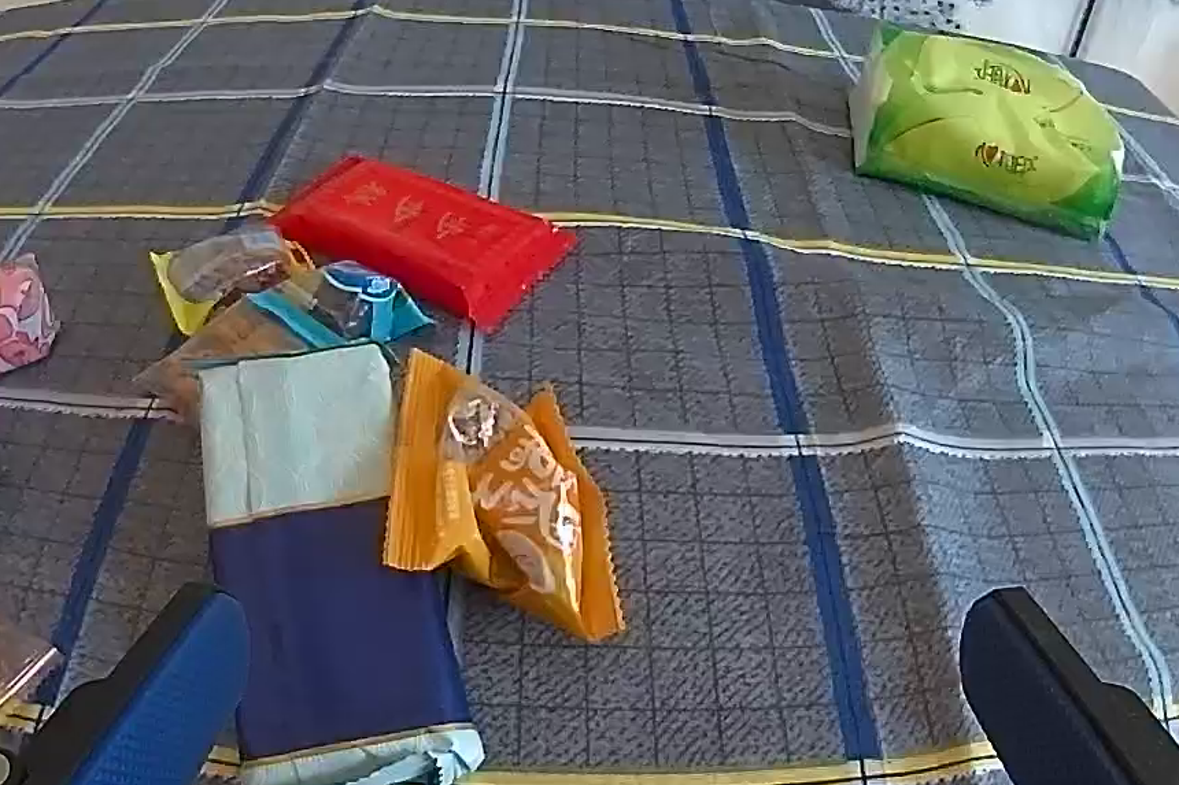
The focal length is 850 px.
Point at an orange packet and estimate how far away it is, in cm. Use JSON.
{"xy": [495, 495], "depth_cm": 19.9}
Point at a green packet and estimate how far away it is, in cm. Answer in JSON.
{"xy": [990, 123], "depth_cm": 35.9}
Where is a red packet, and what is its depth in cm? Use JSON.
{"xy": [464, 254], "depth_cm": 29.7}
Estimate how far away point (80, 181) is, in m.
0.335
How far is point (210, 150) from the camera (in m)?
0.359
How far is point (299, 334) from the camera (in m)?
0.245
